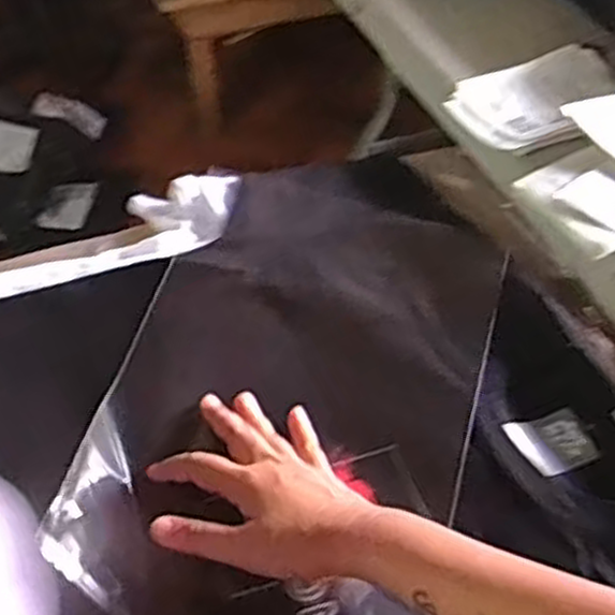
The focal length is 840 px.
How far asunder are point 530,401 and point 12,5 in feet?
6.364

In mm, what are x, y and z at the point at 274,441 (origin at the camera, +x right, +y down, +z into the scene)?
(-22, 90, 561)

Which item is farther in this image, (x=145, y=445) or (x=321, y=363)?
(x=321, y=363)

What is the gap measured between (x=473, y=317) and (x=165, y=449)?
0.263 metres

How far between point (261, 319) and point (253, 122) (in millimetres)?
1436

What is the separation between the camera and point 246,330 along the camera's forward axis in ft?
2.128

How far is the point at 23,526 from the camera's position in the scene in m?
0.298

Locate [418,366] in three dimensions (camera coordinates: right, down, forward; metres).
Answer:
(0.082, 0.044, 0.620)

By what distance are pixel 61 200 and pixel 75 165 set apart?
0.086 metres

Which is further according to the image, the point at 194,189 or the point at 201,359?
the point at 194,189

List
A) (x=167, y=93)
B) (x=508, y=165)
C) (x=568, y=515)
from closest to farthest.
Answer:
1. (x=568, y=515)
2. (x=508, y=165)
3. (x=167, y=93)

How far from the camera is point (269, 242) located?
0.708m

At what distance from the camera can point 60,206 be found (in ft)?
6.278

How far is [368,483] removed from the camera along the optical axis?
0.563 metres

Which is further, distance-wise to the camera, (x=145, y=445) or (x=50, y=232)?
(x=50, y=232)

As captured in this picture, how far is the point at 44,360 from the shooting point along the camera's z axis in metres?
0.696

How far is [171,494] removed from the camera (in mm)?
550

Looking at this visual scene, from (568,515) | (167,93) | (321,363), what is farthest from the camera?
(167,93)

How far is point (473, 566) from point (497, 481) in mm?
151

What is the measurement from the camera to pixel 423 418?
59.5 centimetres

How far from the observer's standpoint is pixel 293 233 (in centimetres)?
71.0

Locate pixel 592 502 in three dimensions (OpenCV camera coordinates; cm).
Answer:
(18.7, 12.8, 54.7)

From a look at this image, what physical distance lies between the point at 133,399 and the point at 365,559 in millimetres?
226
